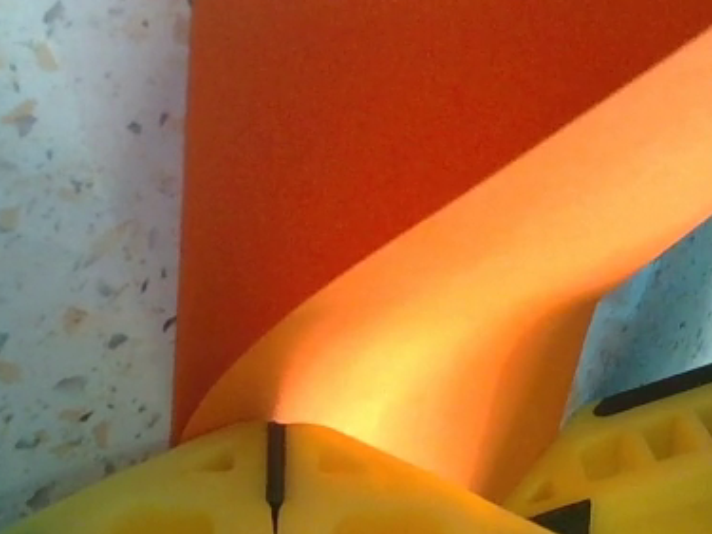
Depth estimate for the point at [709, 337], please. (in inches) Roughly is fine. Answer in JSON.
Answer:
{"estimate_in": 9}
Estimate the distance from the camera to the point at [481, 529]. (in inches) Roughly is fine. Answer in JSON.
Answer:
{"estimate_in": 3}
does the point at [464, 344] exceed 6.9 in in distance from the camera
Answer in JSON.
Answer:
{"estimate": false}
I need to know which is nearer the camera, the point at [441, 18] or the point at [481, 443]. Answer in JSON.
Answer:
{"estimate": "point at [441, 18]"}
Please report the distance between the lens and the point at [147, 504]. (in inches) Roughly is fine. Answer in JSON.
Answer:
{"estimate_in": 3}
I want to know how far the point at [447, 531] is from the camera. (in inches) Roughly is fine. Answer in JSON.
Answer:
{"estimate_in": 3}
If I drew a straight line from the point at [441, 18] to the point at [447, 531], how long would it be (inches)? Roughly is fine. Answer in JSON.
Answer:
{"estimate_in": 2}
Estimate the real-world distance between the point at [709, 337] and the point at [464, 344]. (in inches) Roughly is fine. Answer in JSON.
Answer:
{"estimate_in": 5}
